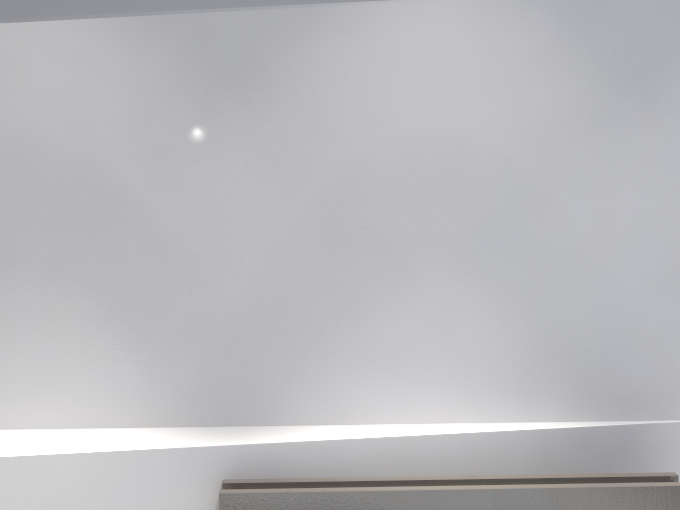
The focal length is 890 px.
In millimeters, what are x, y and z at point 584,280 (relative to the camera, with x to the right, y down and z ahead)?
(588, 62, 2137)

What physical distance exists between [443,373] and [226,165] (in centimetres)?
72

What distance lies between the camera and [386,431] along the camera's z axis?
6.90ft

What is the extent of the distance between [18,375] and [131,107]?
0.69 metres

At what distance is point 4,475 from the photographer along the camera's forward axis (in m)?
1.94

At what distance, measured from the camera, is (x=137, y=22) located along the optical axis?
6.65 ft

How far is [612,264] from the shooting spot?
2134 millimetres

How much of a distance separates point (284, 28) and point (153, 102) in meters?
0.35

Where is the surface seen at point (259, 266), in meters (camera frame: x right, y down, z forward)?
(-0.19, 0.03, 2.10)

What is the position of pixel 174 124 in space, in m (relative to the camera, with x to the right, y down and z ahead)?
(-0.39, -0.31, 2.05)

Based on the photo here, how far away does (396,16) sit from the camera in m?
2.05

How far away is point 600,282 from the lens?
2.14 m

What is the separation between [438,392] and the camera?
215cm

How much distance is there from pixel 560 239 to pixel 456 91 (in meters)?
0.43

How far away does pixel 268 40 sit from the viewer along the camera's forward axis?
80.4 inches

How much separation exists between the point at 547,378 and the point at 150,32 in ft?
4.11

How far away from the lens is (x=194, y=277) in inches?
82.6

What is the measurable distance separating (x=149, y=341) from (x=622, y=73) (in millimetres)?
1290
